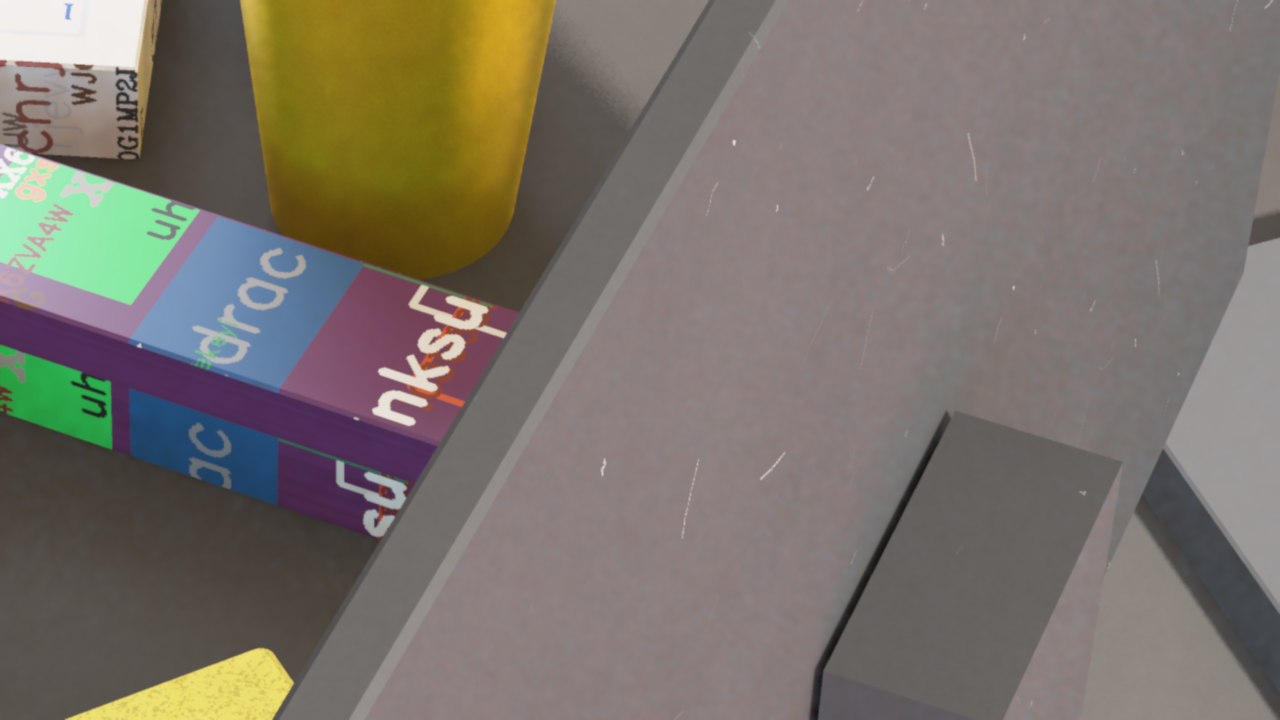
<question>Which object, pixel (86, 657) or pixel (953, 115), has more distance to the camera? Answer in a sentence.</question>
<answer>That's pixel (86, 657).</answer>
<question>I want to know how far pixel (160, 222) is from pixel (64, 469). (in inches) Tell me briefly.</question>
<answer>About 2.2 in, straight-line.</answer>
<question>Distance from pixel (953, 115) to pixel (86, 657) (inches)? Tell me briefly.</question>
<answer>Just about 17.1 in.</answer>
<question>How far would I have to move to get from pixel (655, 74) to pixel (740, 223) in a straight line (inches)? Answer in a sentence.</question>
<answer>It's about 25.2 in.</answer>
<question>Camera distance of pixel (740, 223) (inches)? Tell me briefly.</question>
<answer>22.9 in or so.</answer>
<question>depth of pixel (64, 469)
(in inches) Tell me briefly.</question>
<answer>Roughly 43.9 in from the viewpoint.</answer>
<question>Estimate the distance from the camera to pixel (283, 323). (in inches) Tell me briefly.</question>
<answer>About 43.4 in.</answer>
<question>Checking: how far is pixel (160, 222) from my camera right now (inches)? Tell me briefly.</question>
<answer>44.2 in or so.</answer>
